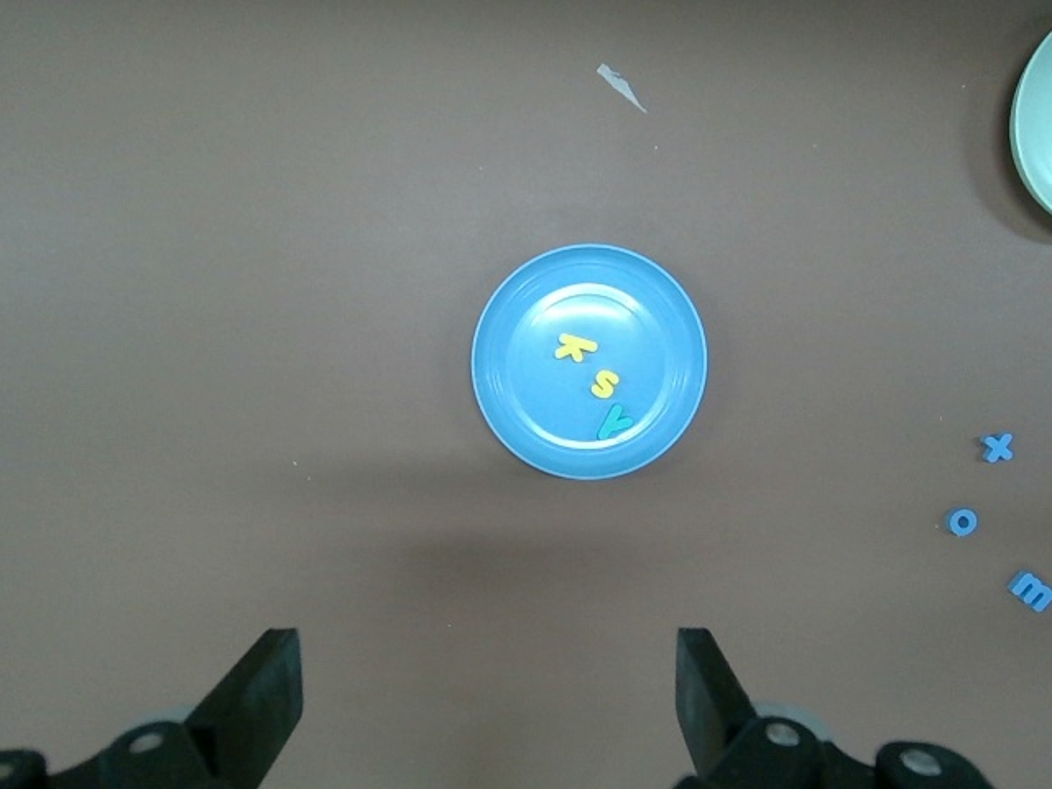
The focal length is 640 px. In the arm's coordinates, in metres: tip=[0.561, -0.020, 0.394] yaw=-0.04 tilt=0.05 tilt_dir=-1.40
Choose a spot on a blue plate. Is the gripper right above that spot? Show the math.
Blue plate: pixel (589, 357)
Going straight down, the gripper lands at: (515, 414)
Offset right in the picture ≈ 0.064 m
Offset up in the picture ≈ 0.047 m
Picture right, in the arm's axes = (cos(yaw), sin(yaw)) = (cos(-0.04), sin(-0.04)) = (0.999, -0.040)
Picture up, in the arm's axes = (-sin(yaw), cos(yaw)) = (0.040, 0.999)
Move = offset right * picture right + offset up * picture up = 0.064 * (0.999, -0.040) + 0.047 * (0.040, 0.999) = (0.066, 0.044) m
New position = tip + move = (0.561, -0.020) + (0.066, 0.044) = (0.627, 0.024) m
Distance to move = sqrt(0.066^2 + 0.044^2) = 0.079 m
Lined up (within 0.02 m)? 0.079 >= 0.02, so no
